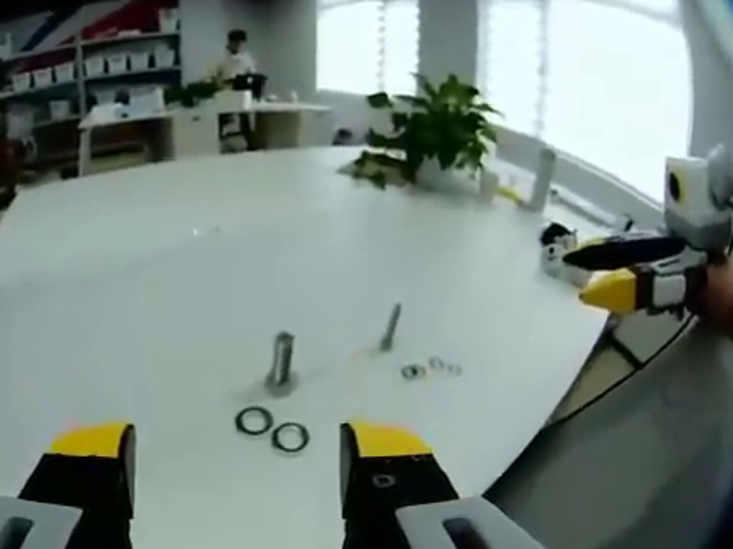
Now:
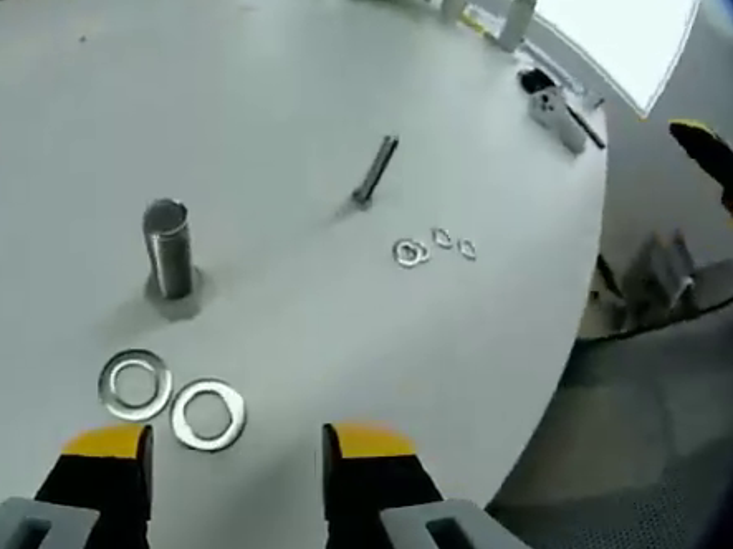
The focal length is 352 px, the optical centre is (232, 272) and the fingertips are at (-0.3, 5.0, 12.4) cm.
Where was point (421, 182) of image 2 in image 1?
[428, 332]
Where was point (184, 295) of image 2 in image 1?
[285, 382]
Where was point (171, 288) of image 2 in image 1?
[280, 377]
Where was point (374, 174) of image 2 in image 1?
[390, 328]
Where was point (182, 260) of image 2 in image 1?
[290, 359]
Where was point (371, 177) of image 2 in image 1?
[388, 330]
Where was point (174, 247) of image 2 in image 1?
[287, 354]
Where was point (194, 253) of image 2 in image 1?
[290, 367]
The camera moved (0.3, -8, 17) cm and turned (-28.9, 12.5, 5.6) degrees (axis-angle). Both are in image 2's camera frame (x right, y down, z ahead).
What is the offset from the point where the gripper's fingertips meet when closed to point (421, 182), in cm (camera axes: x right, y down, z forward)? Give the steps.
Same point in image 1: (428, 332)
Lens distortion: too large to triangulate
Depth ≈ 24.8 cm
Right of the camera ≈ 15.2 cm
Down from the camera ≈ -7.3 cm
From the fingertips = (right, down, depth) - fingertips = (15.2, -7.3, 24.8) - (-0.3, 5.0, 12.4) = (15.5, -12.3, 12.4) cm
Would the fingertips close on that exact spot? no
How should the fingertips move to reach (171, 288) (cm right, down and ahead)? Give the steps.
Same point in image 1: (280, 377)
Lens distortion: small
With the camera's turn undone = (280, 377) rotated by (28.9, -12.5, -5.6) degrees = (202, 194)
Parallax in y = 194 - 288 = -94 px
Pixels from centre = 194 - 272 = -78 px
Depth = (focal length * move down - pixels from centre * move ahead) / parallax = (352 * (-8) - (-78) * 17) / (-94) = (-2816 - (-1326)) / (-94) = -1490 / (-94) = 15.9 cm
Right of the camera = (x - centre x) * depth / focal length = (171 - 232) * 15.9 / 352 = -2.8 cm
Down from the camera = (y - centre y) * depth / focal length = (288 - 272) * 15.9 / 352 = 0.7 cm
From the fingertips = (right, down, depth) - fingertips = (-2.8, 0.7, 15.9) - (-0.3, 5.0, 12.4) = (-2.5, -4.3, 3.5) cm
Would the fingertips close on that exact spot? no
